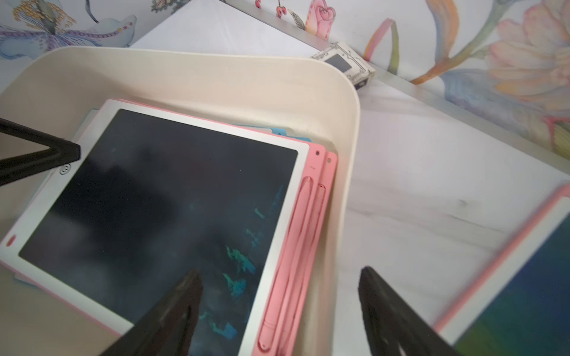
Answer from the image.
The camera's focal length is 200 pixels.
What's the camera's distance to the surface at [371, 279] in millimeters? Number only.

83

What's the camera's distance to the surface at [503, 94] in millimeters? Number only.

202

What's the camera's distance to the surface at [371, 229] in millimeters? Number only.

181

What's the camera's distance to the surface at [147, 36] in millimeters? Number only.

353

